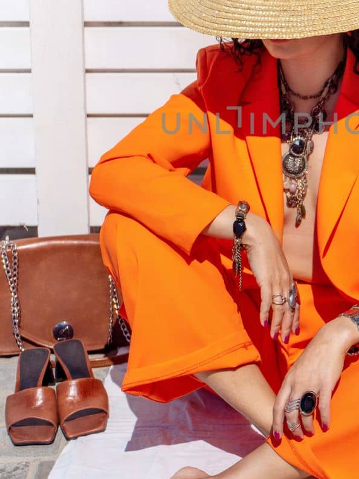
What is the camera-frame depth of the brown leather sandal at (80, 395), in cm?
317.6
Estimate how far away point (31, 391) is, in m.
3.115
